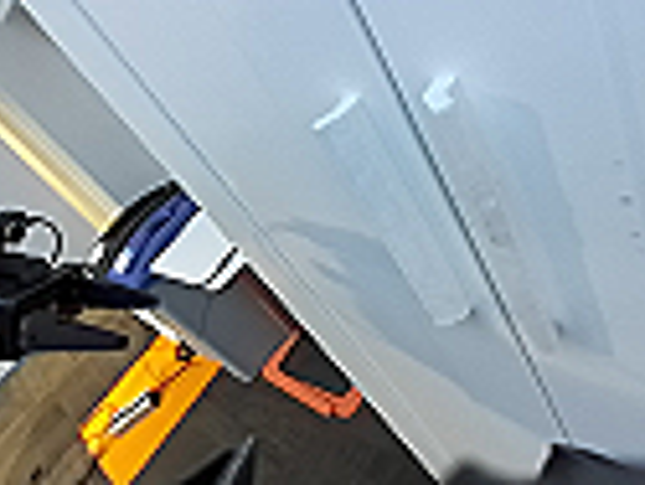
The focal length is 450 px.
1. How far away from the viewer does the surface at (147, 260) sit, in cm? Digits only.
144.9
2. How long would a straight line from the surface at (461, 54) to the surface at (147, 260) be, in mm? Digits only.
1396
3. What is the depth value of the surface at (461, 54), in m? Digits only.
0.212
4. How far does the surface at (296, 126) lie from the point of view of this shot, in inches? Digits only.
13.2
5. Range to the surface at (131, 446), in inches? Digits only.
70.7
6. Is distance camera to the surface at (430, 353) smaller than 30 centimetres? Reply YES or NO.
NO
